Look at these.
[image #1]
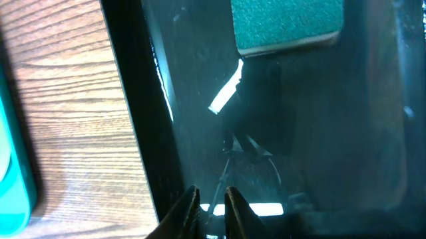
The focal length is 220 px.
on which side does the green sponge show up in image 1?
right
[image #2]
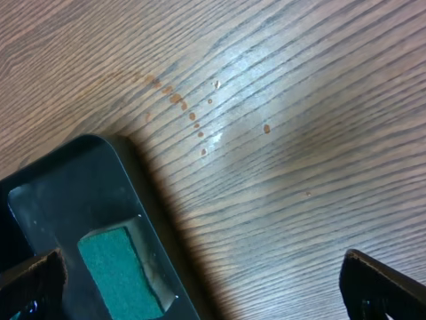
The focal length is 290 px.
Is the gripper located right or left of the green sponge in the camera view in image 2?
right
